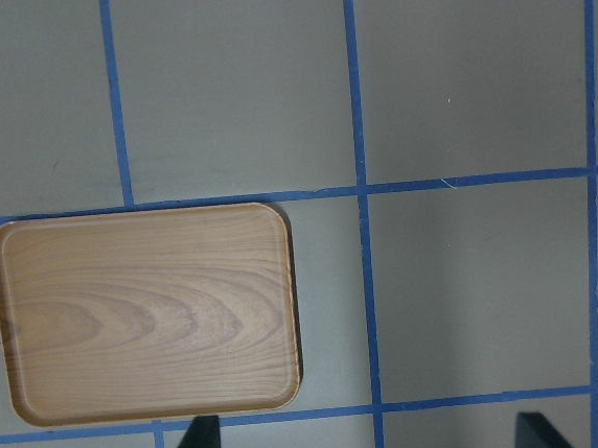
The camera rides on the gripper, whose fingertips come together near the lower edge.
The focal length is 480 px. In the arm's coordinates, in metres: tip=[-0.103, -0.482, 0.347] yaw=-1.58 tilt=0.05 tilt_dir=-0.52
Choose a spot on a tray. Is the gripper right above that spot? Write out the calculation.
Tray: at (147, 313)
Spot straight below the gripper: (333, 283)
Offset right in the picture ≈ -0.199 m
Offset up in the picture ≈ -0.027 m
Picture right, in the arm's axes = (cos(yaw), sin(yaw)) = (cos(-1.58), sin(-1.58)) = (-0.009, -1.000)
Picture up, in the arm's axes = (-sin(yaw), cos(yaw)) = (1.000, -0.009)
Move = offset right · picture right + offset up · picture up = -0.199 · (-0.009, -1.000) + (-0.027) · (1.000, -0.009) = (-0.025, 0.199) m
Goal = tip + move = (-0.103, -0.482) + (-0.025, 0.199) = (-0.128, -0.283) m
Length of the move = √((-0.025)² + 0.199²) = 0.201 m
Lined up (within 0.02 m)? 0.201 ≥ 0.02, so no
